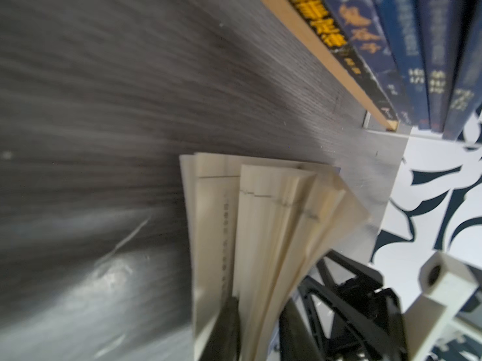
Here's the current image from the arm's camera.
<question>Using pixel coordinates with the origin at the top-left corner, does the navy book at (413, 76) have a larger x value than the dark book at (320, 24)?</question>
<answer>yes</answer>
<question>If a zoomed-in crop is centered on the navy book at (413, 76) and I want it on the dark book at (320, 24) instead, which way do I slide the crop, left or right?</question>
<answer>left</answer>
